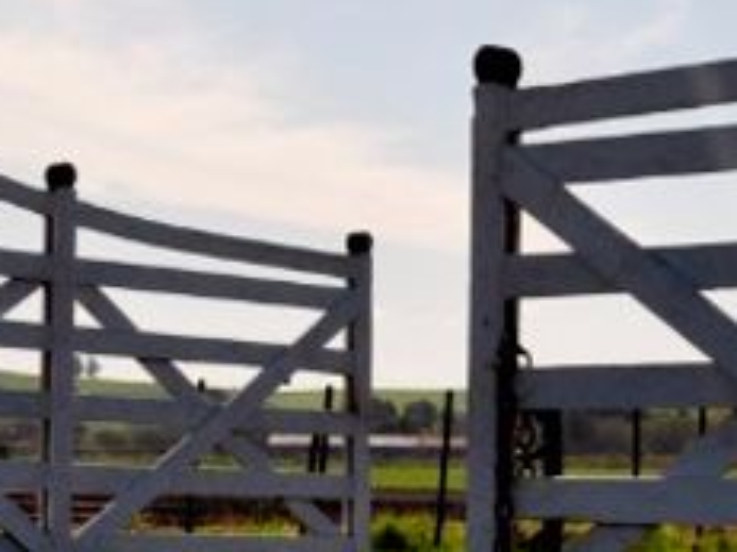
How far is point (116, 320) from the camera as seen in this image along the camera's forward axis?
12534mm

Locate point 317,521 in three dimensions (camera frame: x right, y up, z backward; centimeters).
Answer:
(-33, -160, -1406)

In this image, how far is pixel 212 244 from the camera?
13.2 meters

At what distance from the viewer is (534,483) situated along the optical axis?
296 inches

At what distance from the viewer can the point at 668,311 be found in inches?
278

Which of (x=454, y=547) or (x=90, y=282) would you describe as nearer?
(x=90, y=282)

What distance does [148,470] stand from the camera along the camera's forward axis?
500 inches

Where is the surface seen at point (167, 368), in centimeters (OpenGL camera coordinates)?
(-119, -55, -1276)

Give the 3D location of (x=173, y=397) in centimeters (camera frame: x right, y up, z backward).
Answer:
(-116, -72, -1289)

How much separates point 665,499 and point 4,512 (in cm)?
559

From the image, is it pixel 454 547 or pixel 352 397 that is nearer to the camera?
pixel 352 397

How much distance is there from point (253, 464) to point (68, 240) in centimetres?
209

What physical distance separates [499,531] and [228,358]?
5.75 m

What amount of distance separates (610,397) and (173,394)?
5.90 meters

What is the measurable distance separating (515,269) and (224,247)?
582cm

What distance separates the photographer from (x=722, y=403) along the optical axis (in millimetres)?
6843

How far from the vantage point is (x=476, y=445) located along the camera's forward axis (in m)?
7.67

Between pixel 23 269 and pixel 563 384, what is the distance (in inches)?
204

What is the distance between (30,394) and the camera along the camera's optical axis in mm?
12031

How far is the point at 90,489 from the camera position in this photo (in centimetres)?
1251
